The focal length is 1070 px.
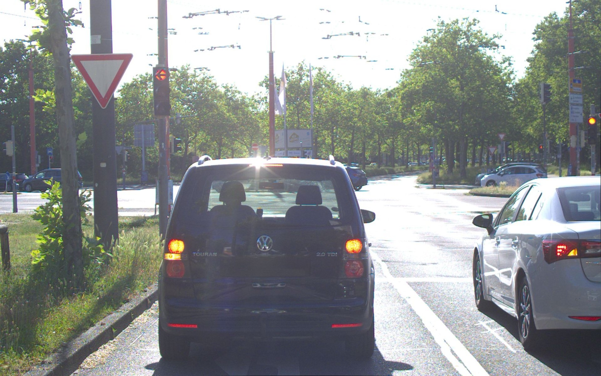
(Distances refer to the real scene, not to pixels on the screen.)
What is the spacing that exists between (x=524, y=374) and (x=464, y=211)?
31.8 m

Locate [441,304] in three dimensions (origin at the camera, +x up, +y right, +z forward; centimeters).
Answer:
(-137, 165, 1234)

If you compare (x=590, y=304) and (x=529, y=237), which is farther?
(x=529, y=237)

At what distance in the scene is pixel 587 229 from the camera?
8513mm

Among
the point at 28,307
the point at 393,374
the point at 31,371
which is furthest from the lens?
the point at 28,307

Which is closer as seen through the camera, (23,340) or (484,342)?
(23,340)

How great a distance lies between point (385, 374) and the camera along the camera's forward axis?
26.6 feet

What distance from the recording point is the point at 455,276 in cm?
1555

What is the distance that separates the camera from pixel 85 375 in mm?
7996

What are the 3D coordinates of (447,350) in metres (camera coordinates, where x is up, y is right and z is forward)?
(-1.41, 1.28, 9.20)

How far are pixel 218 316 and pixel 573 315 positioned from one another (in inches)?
108

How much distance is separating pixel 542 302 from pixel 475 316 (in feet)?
9.45

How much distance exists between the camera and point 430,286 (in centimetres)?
1420

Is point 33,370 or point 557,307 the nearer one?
point 33,370

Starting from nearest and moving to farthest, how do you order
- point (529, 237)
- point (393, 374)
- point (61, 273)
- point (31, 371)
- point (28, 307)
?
point (31, 371) → point (393, 374) → point (529, 237) → point (28, 307) → point (61, 273)

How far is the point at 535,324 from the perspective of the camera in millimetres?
9084

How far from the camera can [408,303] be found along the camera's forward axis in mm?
12419

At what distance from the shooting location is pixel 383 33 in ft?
127

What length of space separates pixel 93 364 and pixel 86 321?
150 cm

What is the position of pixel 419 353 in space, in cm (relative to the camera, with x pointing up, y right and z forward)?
(-142, 102, 906)

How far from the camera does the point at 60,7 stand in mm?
12269

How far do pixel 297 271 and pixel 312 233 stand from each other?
0.99 feet

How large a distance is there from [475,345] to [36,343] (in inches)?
148
